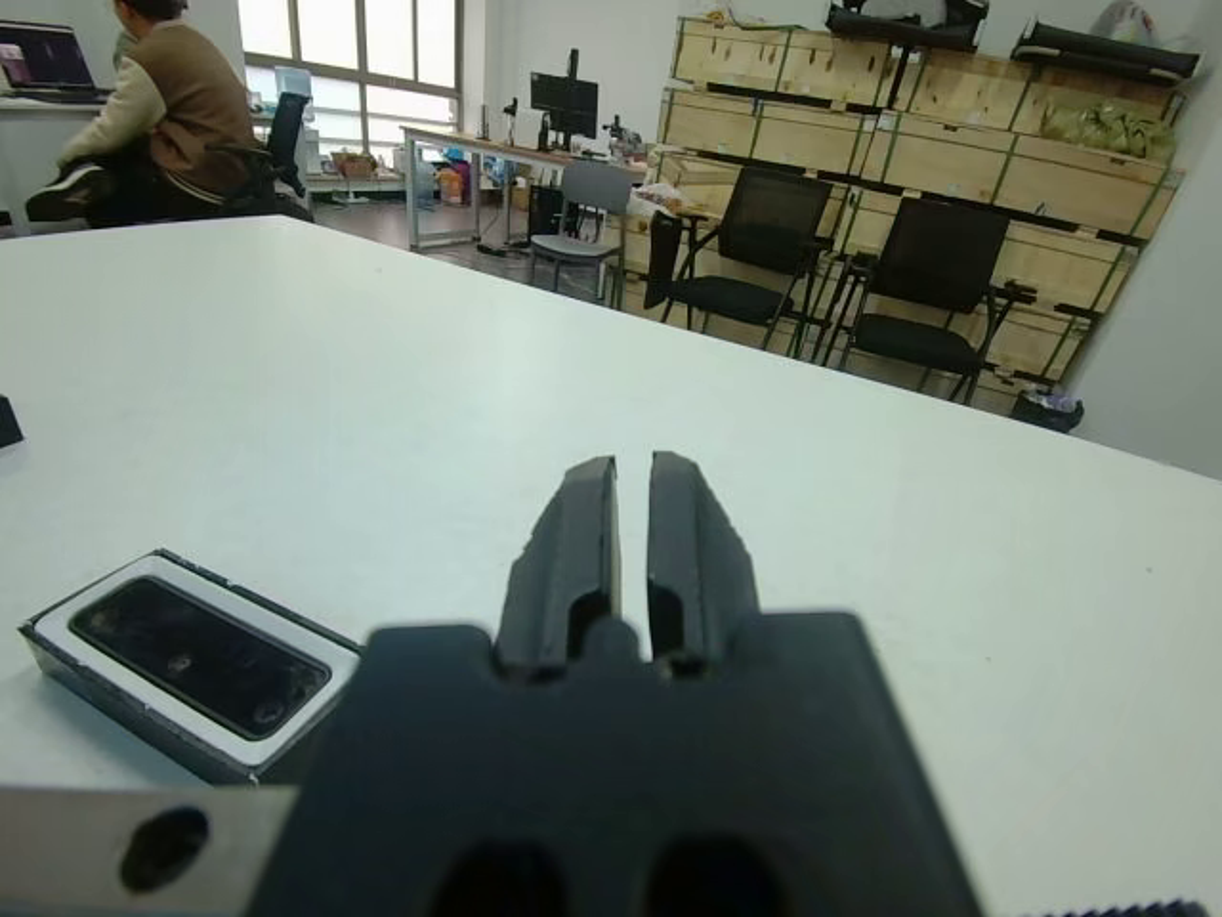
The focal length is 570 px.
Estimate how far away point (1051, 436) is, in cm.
55.6
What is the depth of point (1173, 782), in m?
0.217
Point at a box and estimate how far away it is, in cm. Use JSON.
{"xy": [167, 715], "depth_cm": 15.7}
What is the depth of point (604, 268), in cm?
298.0
